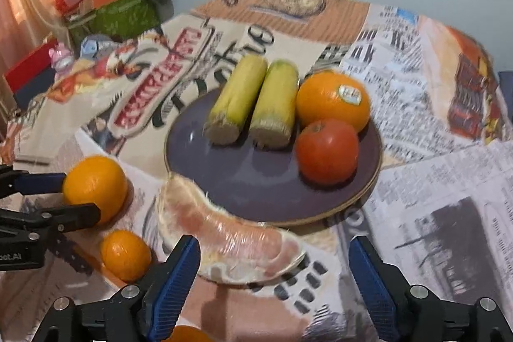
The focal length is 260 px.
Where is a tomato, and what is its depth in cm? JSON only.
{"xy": [326, 151], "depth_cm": 17.4}
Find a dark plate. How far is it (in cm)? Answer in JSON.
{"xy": [239, 188], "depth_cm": 20.2}
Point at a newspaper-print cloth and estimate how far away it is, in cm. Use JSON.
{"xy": [467, 193], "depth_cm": 19.2}
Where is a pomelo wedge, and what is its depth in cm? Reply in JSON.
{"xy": [231, 238], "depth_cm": 15.3}
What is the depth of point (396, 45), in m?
0.34
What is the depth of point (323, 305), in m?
0.15
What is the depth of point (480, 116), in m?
0.26
